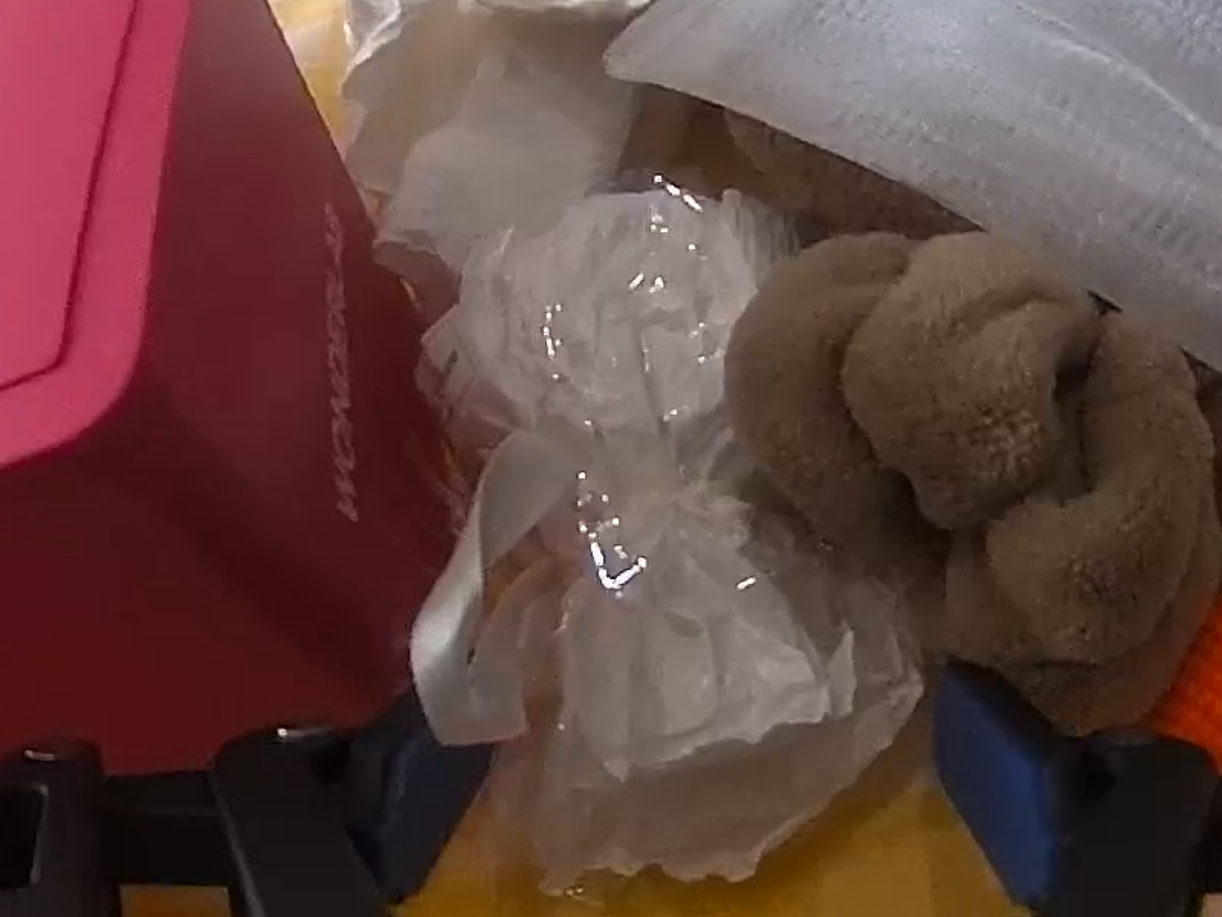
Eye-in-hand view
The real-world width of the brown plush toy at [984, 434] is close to 4 cm.
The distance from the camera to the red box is 10 cm.
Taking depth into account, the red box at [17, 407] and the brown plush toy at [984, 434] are 11 cm apart.
